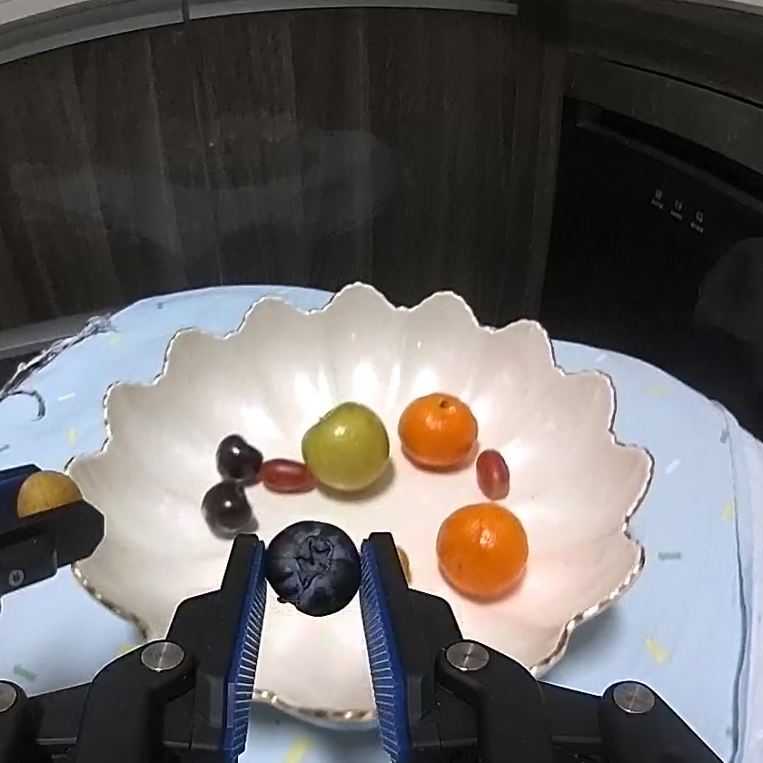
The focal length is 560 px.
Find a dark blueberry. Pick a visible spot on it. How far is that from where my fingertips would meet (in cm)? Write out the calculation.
Where the fingertips would meet: pixel (313, 555), depth ≈ 12.9 cm
Dark blueberry: pixel (311, 561), depth ≈ 11.5 cm
Forward = object depth − fingertip depth = 11.5 − 12.9 = -1.4 cm
Right of the fingertips ≈ -0.1 cm
Down from the fingertips ≈ -0.3 cm
Total distance = √(forward² + right² + down²) = √((-1.4)² + (-0.1)² + (-0.3)²) = 1.4 cm
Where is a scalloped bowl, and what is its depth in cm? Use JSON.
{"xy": [260, 381], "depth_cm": 36.7}
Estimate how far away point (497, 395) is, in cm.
33.1
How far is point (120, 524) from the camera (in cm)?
26.6
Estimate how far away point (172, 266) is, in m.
0.61
